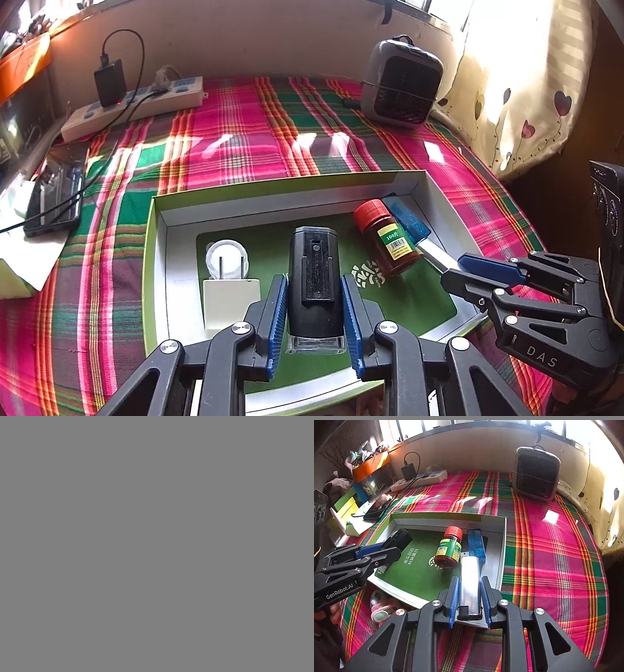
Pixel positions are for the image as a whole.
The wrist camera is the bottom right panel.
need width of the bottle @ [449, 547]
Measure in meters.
0.031m
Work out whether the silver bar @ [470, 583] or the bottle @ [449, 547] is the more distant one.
the bottle
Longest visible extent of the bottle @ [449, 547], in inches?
2.4in
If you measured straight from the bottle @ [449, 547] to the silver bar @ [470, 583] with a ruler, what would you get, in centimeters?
5.4cm
